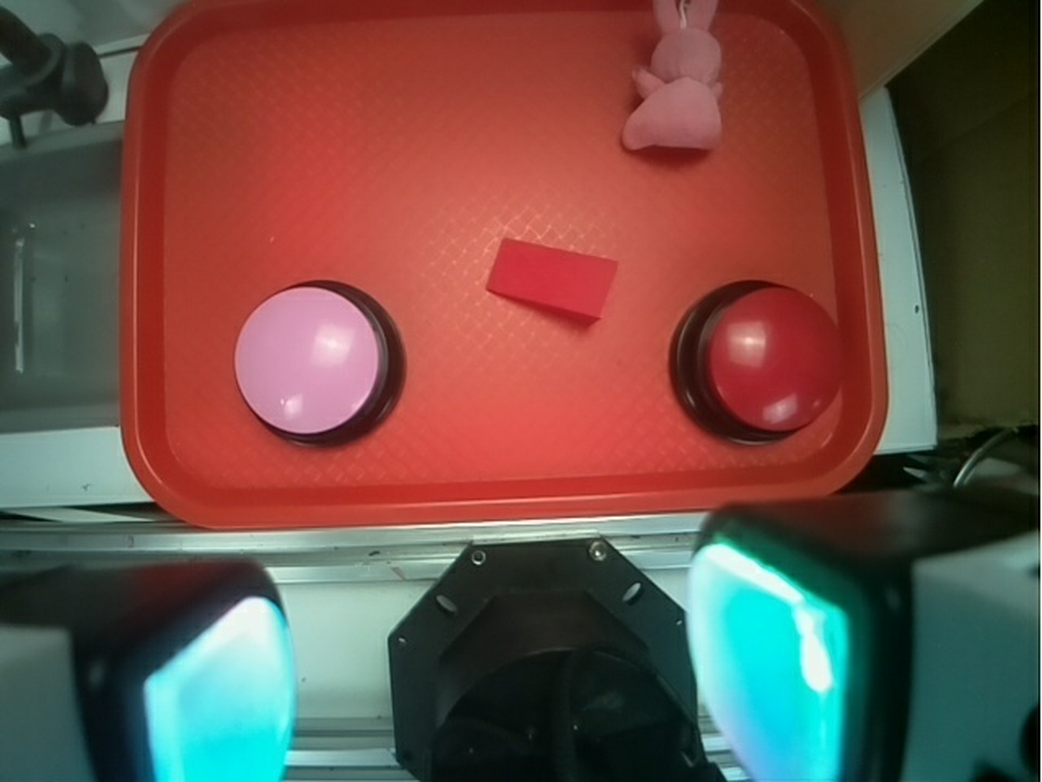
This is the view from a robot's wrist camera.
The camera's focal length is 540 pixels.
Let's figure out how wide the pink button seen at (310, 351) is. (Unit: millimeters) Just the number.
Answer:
71
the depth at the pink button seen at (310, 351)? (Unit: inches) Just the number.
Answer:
10.0
